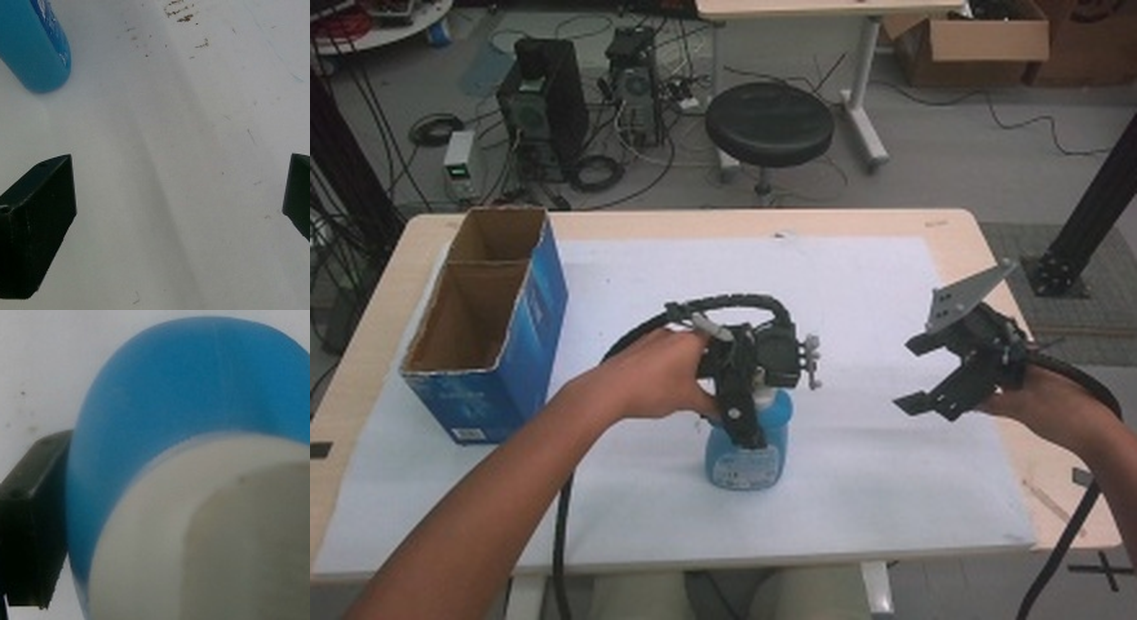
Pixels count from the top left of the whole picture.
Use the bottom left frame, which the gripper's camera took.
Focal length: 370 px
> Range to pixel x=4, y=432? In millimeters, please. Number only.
221
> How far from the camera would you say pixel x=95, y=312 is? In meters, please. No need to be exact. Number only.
0.21
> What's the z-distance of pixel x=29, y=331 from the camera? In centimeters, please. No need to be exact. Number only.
21
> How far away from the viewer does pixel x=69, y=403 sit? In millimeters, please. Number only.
218
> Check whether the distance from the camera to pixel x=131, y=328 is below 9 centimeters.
No.
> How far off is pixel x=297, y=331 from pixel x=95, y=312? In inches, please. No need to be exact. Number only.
5
